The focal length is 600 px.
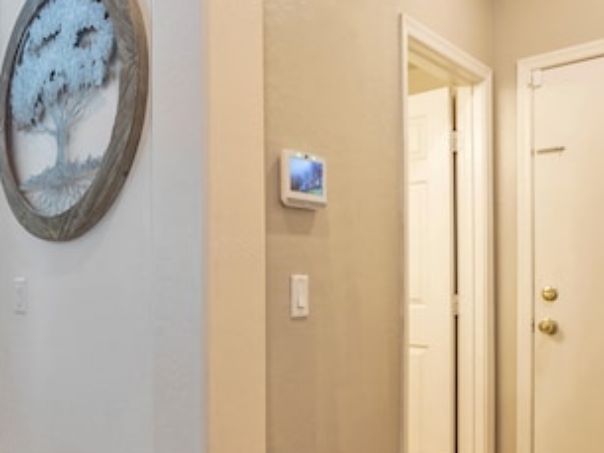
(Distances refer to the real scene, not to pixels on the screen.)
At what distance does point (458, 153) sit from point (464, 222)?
31 cm

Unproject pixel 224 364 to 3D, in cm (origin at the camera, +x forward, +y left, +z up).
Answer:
(133, 18, -31)

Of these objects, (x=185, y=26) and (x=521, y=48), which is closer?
(x=185, y=26)

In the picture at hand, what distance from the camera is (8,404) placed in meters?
1.87

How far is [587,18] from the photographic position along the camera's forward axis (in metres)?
2.72

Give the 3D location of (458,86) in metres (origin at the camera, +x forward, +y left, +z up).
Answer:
(2.84, -0.65, 0.59)

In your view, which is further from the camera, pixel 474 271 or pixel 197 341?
pixel 474 271

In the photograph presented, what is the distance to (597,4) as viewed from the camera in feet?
8.89

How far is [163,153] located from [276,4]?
562 millimetres

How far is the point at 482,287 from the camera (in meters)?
2.75

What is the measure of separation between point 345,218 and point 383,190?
0.84 ft

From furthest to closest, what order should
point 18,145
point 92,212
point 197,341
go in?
point 18,145
point 92,212
point 197,341

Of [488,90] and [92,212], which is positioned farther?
[488,90]

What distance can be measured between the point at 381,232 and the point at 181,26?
0.97 metres

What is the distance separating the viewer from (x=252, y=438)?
1383mm

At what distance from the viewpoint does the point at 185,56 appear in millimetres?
1395

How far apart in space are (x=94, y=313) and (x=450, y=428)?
181 cm

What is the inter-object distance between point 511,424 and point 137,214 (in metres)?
2.00

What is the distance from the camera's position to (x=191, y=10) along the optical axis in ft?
4.59

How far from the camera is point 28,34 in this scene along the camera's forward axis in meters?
1.91

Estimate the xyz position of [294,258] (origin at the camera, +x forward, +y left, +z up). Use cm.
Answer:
(168, 3, -9)

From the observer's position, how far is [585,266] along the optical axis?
2618mm

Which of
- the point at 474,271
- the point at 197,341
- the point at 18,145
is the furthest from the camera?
the point at 474,271
